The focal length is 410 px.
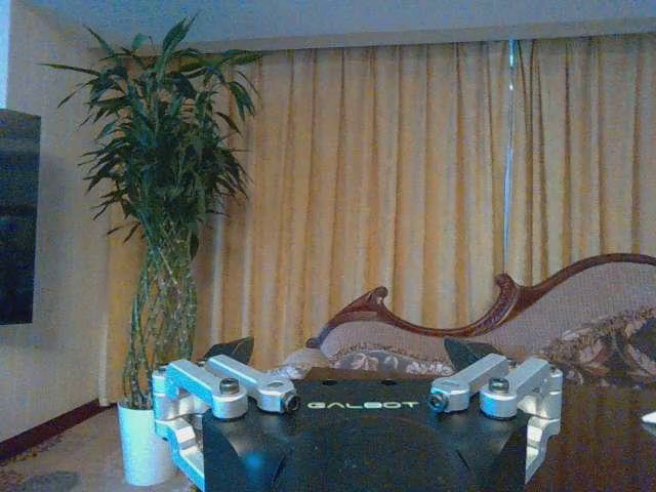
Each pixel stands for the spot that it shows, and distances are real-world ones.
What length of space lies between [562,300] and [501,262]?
57.7 centimetres

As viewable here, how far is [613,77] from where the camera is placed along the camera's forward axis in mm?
2308

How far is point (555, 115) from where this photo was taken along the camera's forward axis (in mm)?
2341

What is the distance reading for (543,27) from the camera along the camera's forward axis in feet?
7.16

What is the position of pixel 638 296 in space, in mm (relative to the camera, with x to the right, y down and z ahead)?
(1291, 191, 1680)

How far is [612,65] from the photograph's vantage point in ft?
7.58

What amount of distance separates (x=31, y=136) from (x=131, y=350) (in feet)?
3.53

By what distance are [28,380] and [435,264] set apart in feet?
7.54

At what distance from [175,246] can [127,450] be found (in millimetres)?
938

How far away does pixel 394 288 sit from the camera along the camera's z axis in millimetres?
2392

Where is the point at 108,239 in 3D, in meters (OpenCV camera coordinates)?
(-1.443, -0.077, 2.598)

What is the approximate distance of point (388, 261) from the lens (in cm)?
240.6

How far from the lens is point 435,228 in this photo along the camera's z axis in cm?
238.6

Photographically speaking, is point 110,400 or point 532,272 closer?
point 532,272

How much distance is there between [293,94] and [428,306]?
1558 mm

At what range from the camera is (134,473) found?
5.832 feet

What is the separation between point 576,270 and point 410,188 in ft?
3.25

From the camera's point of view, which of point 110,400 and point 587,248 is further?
point 110,400

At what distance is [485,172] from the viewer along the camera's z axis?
2347 millimetres

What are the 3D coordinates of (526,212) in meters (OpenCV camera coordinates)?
(1.125, -0.222, 2.309)
